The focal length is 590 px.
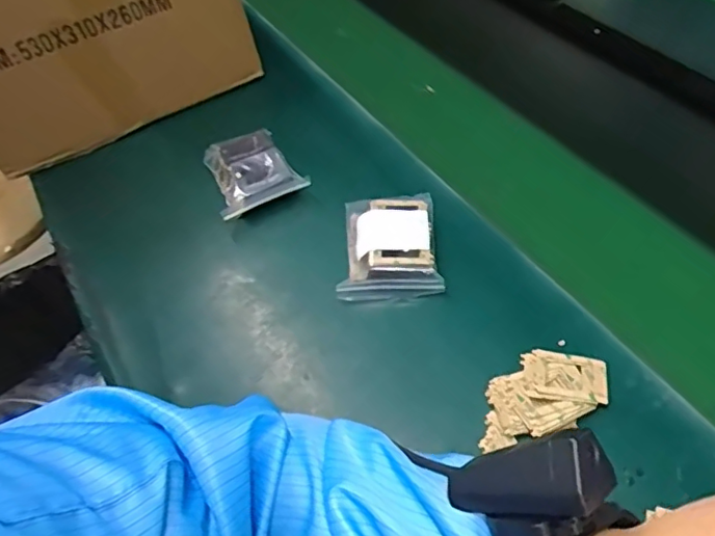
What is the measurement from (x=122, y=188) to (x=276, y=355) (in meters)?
0.297

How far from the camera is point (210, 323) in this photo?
1.727 feet

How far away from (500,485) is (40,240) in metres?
1.024

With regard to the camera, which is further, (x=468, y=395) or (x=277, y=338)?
(x=277, y=338)

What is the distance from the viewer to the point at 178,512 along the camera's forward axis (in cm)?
28.1

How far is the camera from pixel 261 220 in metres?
0.582

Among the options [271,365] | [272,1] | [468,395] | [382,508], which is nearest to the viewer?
[382,508]

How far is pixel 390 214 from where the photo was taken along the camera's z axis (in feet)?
1.746

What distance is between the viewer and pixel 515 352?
0.455 m

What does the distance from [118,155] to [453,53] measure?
0.614 metres

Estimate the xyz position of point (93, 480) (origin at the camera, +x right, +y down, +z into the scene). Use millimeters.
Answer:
(-115, 93, 265)

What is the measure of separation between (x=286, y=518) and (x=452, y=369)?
0.612 feet

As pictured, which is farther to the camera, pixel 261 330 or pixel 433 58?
pixel 433 58

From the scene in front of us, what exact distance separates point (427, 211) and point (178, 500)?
0.333 metres

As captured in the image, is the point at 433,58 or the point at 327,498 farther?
the point at 433,58

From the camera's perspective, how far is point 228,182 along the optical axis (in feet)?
1.960

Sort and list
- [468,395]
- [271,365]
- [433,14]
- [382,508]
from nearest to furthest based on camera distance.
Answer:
[382,508], [468,395], [271,365], [433,14]

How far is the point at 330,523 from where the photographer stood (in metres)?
0.291

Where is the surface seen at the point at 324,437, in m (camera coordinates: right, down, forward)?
(-0.018, 0.095, 0.334)

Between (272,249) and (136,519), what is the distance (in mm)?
322

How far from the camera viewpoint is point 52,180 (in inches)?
27.18

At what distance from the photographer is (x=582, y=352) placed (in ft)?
1.467

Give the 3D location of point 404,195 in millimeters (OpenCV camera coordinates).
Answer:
(44, -67, 548)
